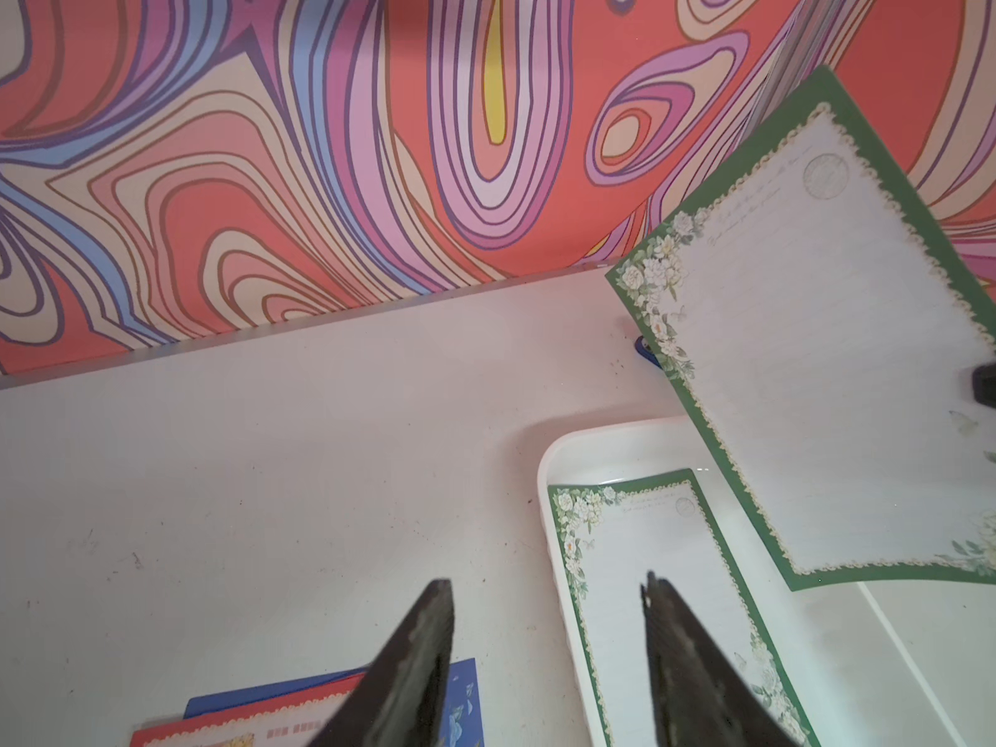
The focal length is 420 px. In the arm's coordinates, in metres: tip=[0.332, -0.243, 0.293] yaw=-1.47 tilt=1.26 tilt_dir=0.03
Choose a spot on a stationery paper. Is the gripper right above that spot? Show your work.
Stationery paper: at (815, 315)
Going straight down, the gripper lands at: (466, 741)
Error right in the picture ≈ 0.151 m
Error up in the picture ≈ 0.147 m
Picture right, in the arm's axes = (cos(yaw), sin(yaw)) = (cos(-1.47), sin(-1.47)) = (0.101, -0.995)
Picture up, in the arm's axes = (-sin(yaw), cos(yaw)) = (0.995, 0.101)
Move = error right · picture right + error up · picture up = 0.151 · (0.101, -0.995) + 0.147 · (0.995, 0.101) = (0.162, -0.135) m
New position = tip + move = (0.332, -0.243) + (0.162, -0.135) = (0.494, -0.378) m
Distance to move = √(0.162² + (-0.135)²) = 0.211 m
Lined up (within 0.02 m)? 0.211 ≥ 0.02, so no
